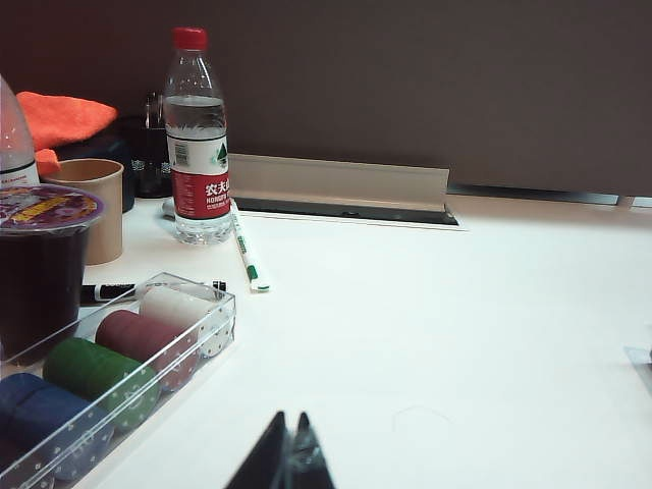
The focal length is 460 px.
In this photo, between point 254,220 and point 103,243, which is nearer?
point 103,243

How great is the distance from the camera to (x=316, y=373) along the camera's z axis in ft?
1.154

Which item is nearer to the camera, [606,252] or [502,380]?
[502,380]

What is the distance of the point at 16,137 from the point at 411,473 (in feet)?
1.186

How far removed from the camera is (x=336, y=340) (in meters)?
0.390

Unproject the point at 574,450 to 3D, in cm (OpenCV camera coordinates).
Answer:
(15.7, 13.4, 30.4)

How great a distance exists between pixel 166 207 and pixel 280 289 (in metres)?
0.242

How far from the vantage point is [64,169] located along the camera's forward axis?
1.522 feet

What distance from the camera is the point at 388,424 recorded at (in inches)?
12.30

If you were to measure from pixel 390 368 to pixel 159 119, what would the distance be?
497 millimetres

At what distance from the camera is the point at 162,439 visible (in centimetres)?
28.7

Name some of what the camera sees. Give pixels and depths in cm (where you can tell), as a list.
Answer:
- green-tipped pen [246,256]: 50.8 cm
- water bottle [201,138]

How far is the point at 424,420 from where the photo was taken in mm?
318

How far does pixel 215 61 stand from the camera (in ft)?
2.199

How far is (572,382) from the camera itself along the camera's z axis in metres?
0.365

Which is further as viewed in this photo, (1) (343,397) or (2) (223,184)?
(2) (223,184)

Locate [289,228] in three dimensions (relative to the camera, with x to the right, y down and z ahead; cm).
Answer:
(-5.8, -2.2, 60.0)

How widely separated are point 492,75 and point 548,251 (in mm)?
268
